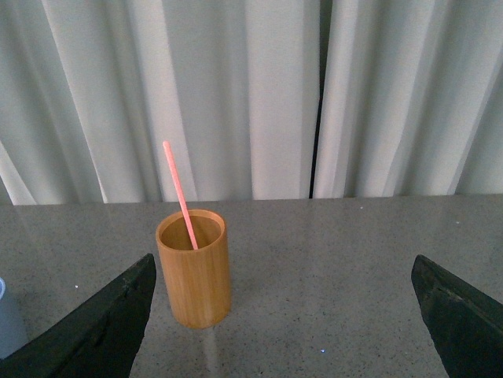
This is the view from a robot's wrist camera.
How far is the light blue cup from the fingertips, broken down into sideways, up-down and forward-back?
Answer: The fingertips need to go 27.1 centimetres to the left, 23.4 centimetres down and 14.1 centimetres forward.
